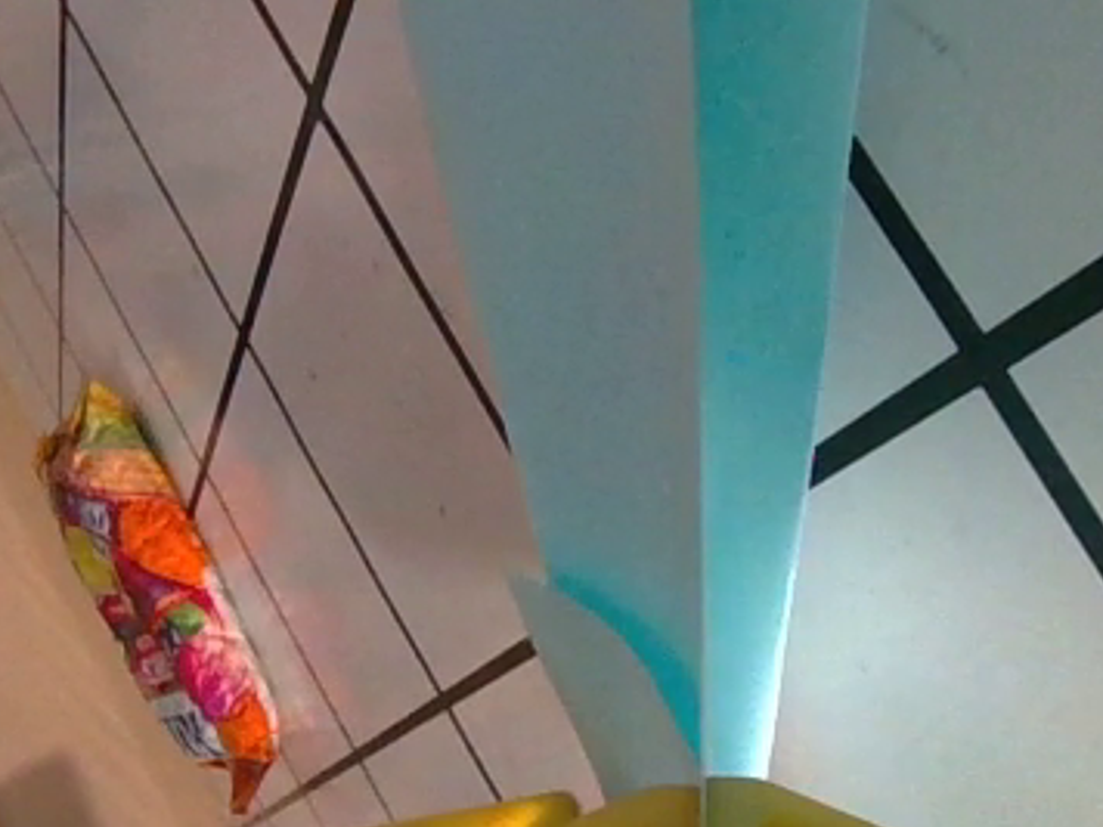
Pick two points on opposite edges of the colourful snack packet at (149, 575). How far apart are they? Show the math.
Physical size ≈ 13.9 cm
Edge pixels: (70, 417), (255, 788)
Apparent size = √((255 - 70)² + (788 - 417)²) = 415 px
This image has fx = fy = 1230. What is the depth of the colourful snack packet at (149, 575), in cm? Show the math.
Distance = focal length · physical size / apparent size = 1230 · 13.9 / 415 = 41.2 cm
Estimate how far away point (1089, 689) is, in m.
0.124
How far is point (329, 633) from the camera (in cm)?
33.9
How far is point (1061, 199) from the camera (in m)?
0.104
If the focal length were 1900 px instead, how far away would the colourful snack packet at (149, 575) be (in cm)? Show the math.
Distance = focal length · physical size / apparent size = 1900 · 13.9 / 415 = 63.6 cm
